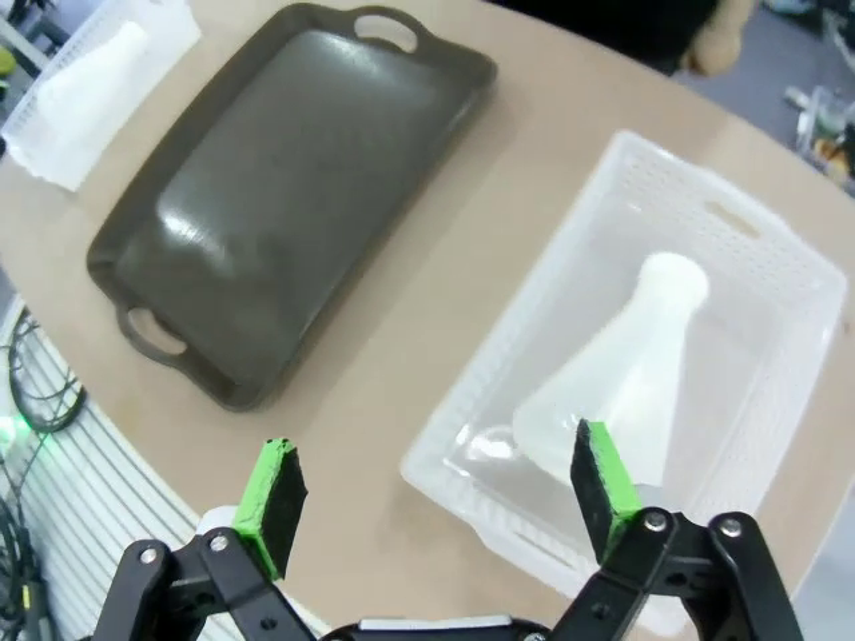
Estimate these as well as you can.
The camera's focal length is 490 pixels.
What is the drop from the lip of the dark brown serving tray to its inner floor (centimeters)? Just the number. 2.5
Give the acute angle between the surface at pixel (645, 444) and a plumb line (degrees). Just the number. 70
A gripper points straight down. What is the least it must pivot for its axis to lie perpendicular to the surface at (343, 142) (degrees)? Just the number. 0
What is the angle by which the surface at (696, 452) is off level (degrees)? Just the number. 1
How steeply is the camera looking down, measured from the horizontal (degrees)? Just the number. 74
